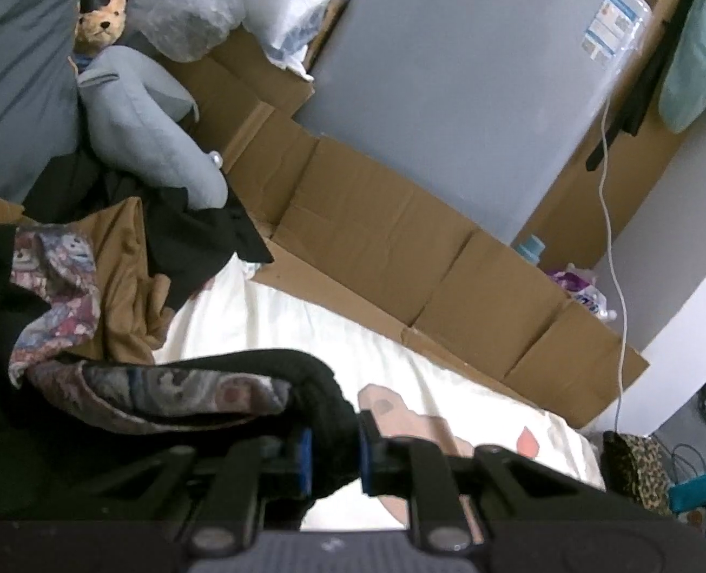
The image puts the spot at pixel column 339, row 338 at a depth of 55 cm.
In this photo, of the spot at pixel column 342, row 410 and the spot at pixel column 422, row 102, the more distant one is the spot at pixel column 422, row 102.
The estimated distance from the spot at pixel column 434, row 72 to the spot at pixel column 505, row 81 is 12 cm.
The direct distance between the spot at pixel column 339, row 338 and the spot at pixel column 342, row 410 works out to 42 cm.
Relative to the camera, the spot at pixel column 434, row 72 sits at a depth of 57 cm.
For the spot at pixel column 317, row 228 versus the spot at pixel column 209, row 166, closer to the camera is the spot at pixel column 209, row 166.
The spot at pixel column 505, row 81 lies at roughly 55 cm from the camera.
